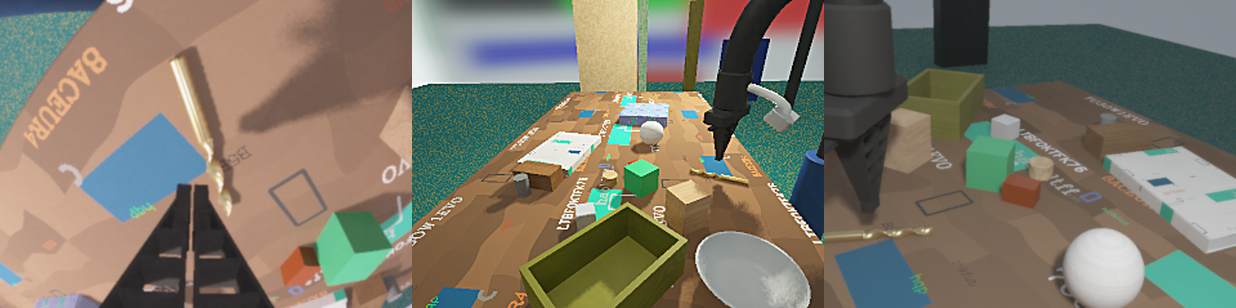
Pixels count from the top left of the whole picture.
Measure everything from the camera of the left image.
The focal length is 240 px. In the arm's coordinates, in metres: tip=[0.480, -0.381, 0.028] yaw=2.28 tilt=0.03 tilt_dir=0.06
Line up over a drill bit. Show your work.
Drill bit: at (199, 125)
Where the gripper would land: (194, 152)
Offset right in the image ~ 0.002 m
Offset up in the image ~ 0.026 m
Image right, in the arm's axes = (cos(yaw), sin(yaw)) = (cos(2.28), sin(2.28)) = (-0.651, 0.759)
Image up, in the arm's axes = (-sin(yaw), cos(yaw)) = (-0.759, -0.651)
Move = offset right * image right + offset up * image up = 0.002 * (-0.651, 0.759) + 0.026 * (-0.759, -0.651) = (-0.021, -0.015) m
New position = tip + move = (0.480, -0.381) + (-0.021, -0.015) = (0.459, -0.396) m
Length of the move = sqrt((-0.021)**2 + (-0.015)**2) = 0.026 m
Lined up already (within 0.02 m)? 0.026 >= 0.02, so no
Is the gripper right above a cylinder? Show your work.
Cylinder: at (391, 289)
Where the gripper would land: (194, 152)
Offset right in the image ~ 0.323 m
Offset up in the image ~ -0.229 m
Image right, in the arm's axes = (cos(yaw), sin(yaw)) = (cos(2.28), sin(2.28)) = (-0.651, 0.759)
Image up, in the arm's axes = (-sin(yaw), cos(yaw)) = (-0.759, -0.651)
Move = offset right * image right + offset up * image up = 0.323 * (-0.651, 0.759) + (-0.229) * (-0.759, -0.651) = (-0.036, 0.394) m
New position = tip + move = (0.480, -0.381) + (-0.036, 0.394) = (0.444, 0.013) m
Length of the move = sqrt((-0.036)**2 + 0.394**2) = 0.396 m
Lined up (within 0.02 m)? 0.396 >= 0.02, so no
